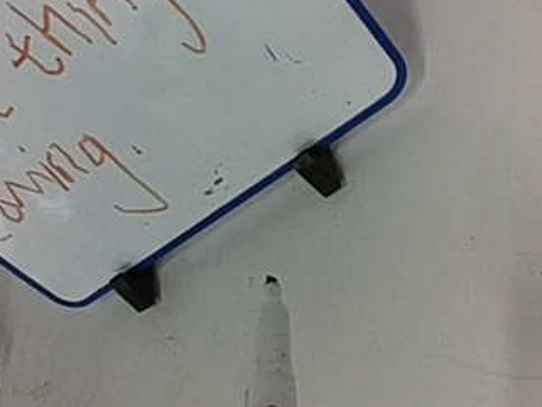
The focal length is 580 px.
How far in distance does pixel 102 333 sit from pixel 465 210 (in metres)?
0.281

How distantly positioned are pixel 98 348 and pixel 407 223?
25.3 cm

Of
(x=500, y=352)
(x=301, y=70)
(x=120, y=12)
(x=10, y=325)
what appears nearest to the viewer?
(x=500, y=352)

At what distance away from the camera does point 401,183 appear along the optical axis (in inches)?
12.61

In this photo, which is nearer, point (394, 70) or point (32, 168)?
point (394, 70)

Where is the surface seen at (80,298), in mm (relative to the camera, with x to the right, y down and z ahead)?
(-141, 71, 412)

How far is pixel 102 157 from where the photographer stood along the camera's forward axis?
0.335m

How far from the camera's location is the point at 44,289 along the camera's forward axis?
406 mm

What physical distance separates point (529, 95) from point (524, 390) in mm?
154

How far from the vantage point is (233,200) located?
0.360 meters

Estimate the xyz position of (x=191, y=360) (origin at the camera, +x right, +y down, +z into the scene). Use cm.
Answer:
(-5.1, 10.1, 36.3)

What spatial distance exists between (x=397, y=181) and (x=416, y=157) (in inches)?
0.67

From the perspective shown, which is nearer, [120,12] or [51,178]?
[120,12]

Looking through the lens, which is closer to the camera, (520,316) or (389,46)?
(520,316)

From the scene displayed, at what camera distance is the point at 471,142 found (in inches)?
11.86

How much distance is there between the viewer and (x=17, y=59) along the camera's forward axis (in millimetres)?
291

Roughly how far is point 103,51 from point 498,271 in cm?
23.1

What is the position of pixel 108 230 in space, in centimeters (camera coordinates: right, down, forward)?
(-10.6, 1.8, 37.2)

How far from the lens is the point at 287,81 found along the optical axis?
31.0 centimetres

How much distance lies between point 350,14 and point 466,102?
84mm

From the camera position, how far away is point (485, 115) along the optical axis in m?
0.302

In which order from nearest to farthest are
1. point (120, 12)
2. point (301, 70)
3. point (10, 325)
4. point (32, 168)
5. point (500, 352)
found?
1. point (500, 352)
2. point (120, 12)
3. point (301, 70)
4. point (32, 168)
5. point (10, 325)

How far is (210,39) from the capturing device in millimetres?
291
